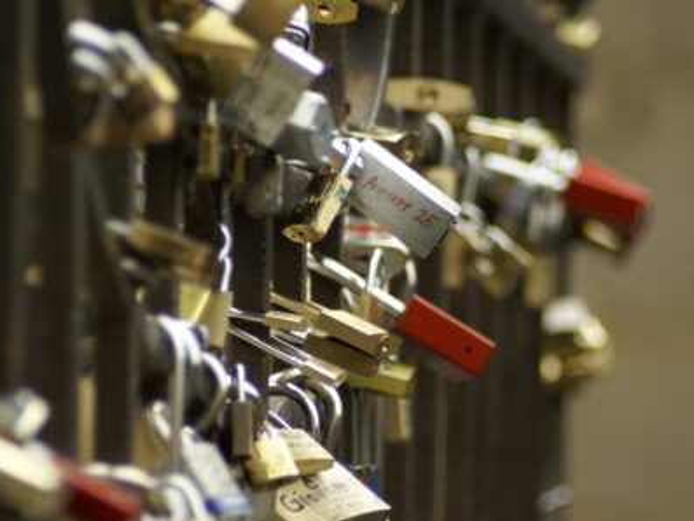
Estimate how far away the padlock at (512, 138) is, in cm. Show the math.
Opposite edges: (465, 133), (558, 141)
True size ≈ 4.9 cm
Size in the image = √((558 − 465)² + (141 − 133)²) = 93 px
Focal length ≈ 6570 px
Depth = focal length × true size / size in the image = 6570 × 4.9 / 93 = 346.2 cm
